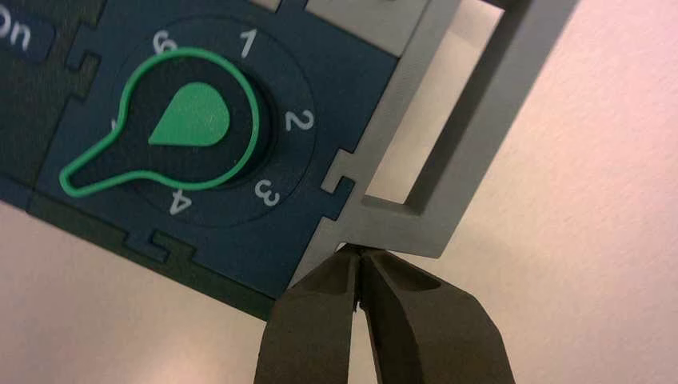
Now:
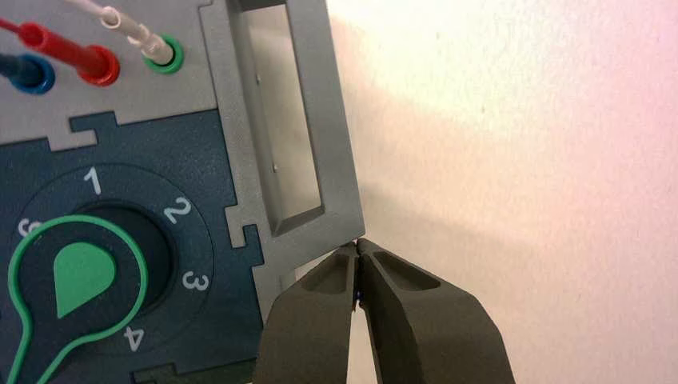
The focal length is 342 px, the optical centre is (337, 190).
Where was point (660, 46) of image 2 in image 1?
out of view
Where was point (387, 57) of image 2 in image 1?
out of view
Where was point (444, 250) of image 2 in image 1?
[647, 124]
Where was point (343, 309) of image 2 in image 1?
on the gripper
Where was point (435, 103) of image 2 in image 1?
out of view
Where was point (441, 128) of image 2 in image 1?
out of view
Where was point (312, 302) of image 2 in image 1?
on the gripper
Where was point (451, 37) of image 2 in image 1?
out of view
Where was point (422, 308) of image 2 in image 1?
on the gripper
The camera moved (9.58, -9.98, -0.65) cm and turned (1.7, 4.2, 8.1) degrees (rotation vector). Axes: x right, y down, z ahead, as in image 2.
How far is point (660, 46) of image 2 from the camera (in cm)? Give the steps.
Same point in image 1: out of view, so can't triangulate
Depth by eye ≈ 23.0 cm
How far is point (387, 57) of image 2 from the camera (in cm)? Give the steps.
Same point in image 1: out of view, so can't triangulate
Depth by eye ≈ 21.7 cm
